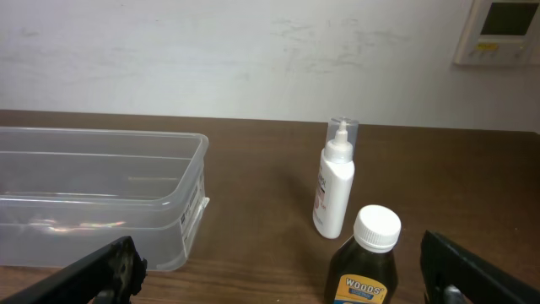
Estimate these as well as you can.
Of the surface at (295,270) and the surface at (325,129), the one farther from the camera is the surface at (325,129).
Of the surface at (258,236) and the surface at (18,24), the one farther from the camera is the surface at (18,24).
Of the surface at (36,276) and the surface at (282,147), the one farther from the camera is the surface at (282,147).
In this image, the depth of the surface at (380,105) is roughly 24 in.
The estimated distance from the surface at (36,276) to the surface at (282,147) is 15 in.
